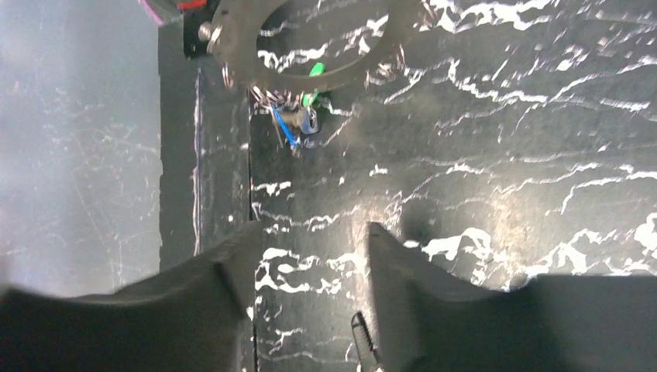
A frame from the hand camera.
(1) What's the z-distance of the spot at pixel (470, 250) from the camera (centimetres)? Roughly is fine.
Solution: 27 centimetres
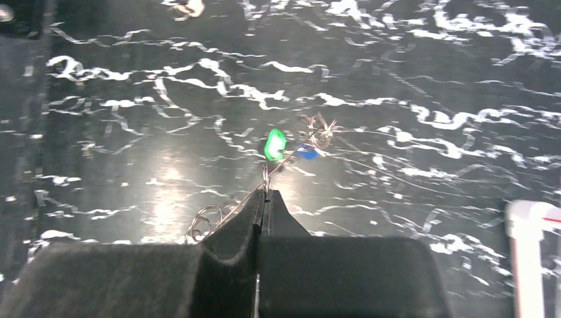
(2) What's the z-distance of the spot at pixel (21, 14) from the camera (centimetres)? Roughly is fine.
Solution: 33 centimetres
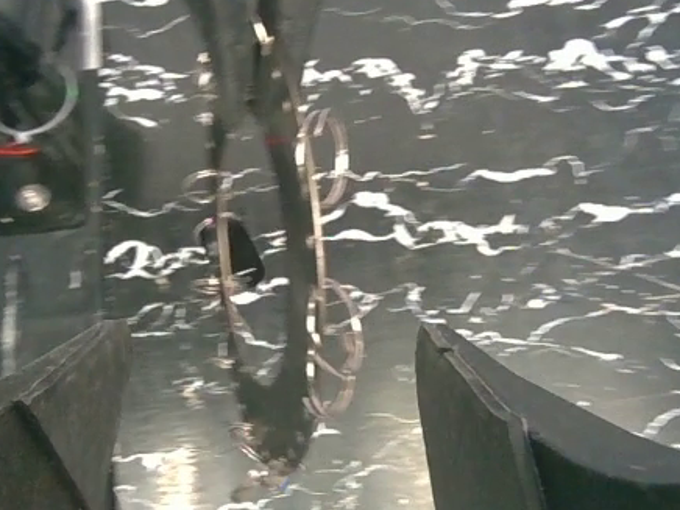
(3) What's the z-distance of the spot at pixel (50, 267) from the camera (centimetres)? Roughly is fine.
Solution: 45 centimetres
